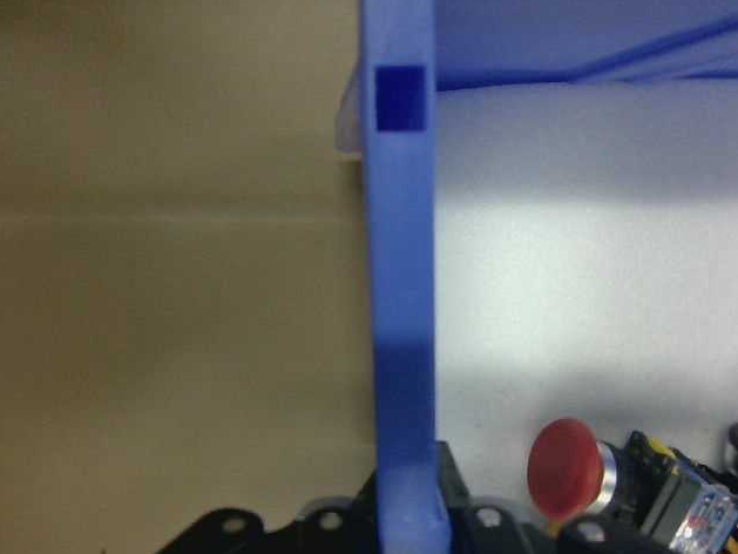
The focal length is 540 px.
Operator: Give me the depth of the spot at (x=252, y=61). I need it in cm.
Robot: ~22.5 centimetres
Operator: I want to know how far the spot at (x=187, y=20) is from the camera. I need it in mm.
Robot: ~221 millimetres
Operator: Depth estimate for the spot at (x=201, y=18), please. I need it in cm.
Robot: ~22.1 centimetres
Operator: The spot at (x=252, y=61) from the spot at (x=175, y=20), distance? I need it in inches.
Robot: ~1.4 inches
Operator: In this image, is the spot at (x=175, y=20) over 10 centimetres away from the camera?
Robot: Yes
